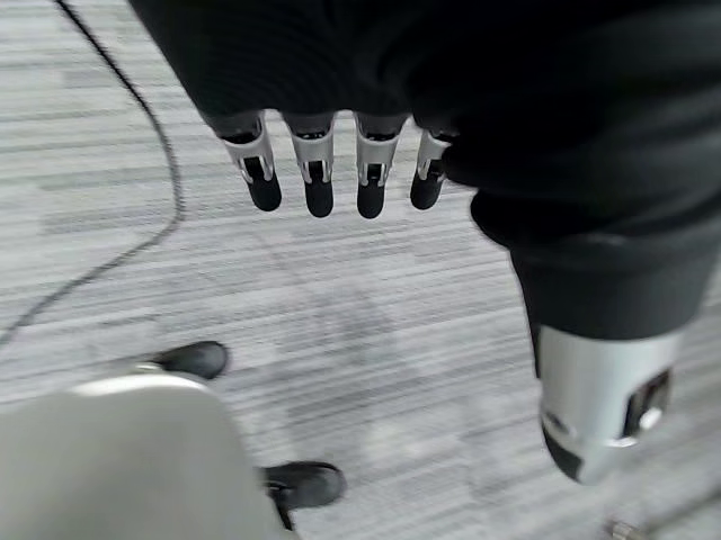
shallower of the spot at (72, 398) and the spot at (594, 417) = the spot at (594, 417)
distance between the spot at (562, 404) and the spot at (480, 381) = 26.0 in
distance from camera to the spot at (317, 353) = 24.6 in
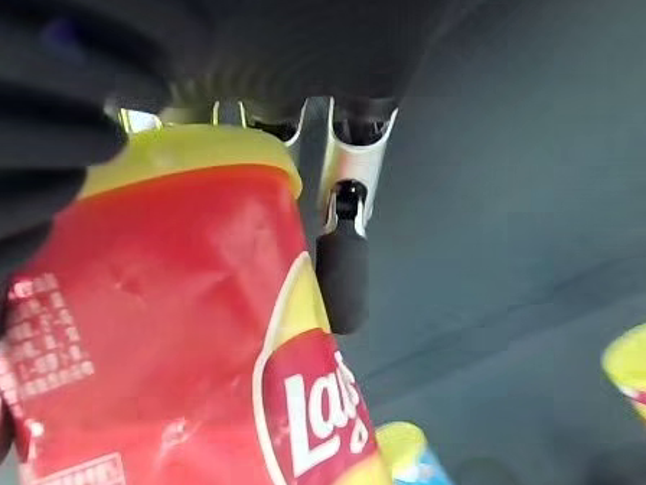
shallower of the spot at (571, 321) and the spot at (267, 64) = the spot at (267, 64)
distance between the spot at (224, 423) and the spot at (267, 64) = 2.5 in
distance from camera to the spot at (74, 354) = 3.0 in
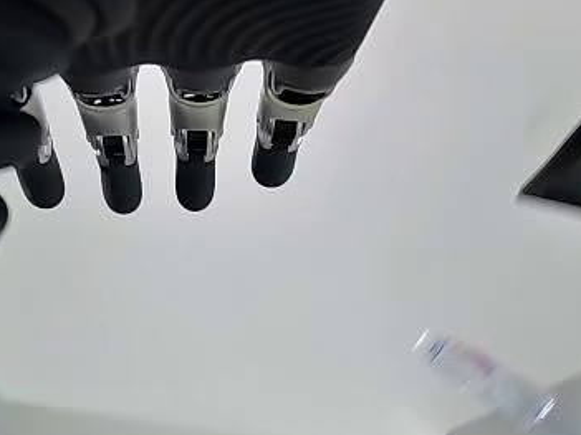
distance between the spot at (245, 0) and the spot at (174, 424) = 33.5 in
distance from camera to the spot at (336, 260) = 34.4 in
